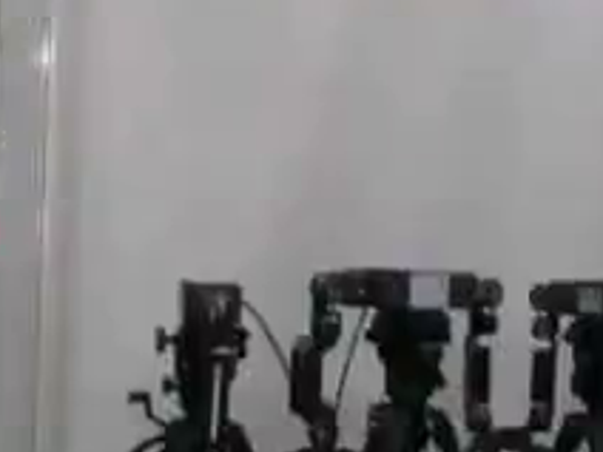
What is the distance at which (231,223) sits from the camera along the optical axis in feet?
5.256

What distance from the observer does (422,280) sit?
4.026 feet

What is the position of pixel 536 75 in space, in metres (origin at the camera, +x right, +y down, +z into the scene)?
(0.398, -0.255, 1.738)

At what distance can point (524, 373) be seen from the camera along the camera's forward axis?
5.365ft

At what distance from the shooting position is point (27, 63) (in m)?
1.379

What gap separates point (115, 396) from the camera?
1508mm

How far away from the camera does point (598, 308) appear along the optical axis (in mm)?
1248

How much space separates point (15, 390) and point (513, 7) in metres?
1.073

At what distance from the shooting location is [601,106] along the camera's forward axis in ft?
5.768

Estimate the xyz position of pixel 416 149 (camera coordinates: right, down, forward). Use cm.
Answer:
(19.1, -12.7, 168.6)

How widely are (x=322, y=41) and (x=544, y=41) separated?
391mm

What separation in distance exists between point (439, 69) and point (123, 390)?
0.772 meters

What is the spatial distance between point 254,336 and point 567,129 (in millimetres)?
661

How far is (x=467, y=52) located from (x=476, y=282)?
1.867ft

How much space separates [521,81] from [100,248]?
786 mm

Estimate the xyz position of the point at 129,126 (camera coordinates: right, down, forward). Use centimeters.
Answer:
(-29.1, -16.5, 157.8)

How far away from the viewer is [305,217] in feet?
5.358

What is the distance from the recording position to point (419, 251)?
1.674 meters
